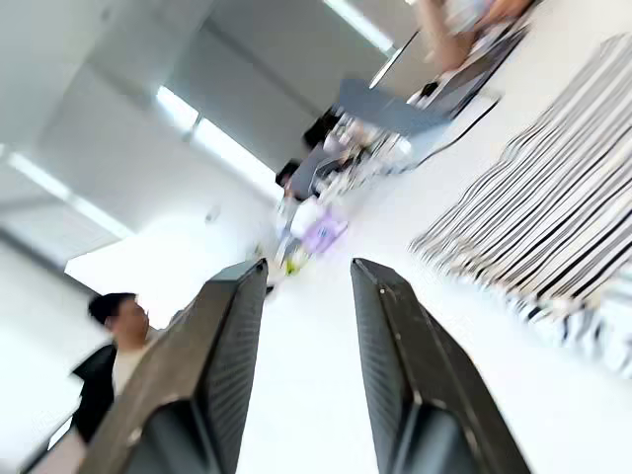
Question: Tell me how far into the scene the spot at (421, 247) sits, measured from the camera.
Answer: Approx. 362mm.

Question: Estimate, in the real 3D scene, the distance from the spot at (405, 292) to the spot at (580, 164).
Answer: Approx. 262mm.

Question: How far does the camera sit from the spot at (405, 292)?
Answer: Approx. 72mm.

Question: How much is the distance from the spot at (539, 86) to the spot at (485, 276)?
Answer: Approx. 310mm.

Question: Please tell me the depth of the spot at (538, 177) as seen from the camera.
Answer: Approx. 270mm.

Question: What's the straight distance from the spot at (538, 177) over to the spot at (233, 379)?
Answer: Approx. 313mm.

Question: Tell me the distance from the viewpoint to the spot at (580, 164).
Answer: Approx. 237mm.

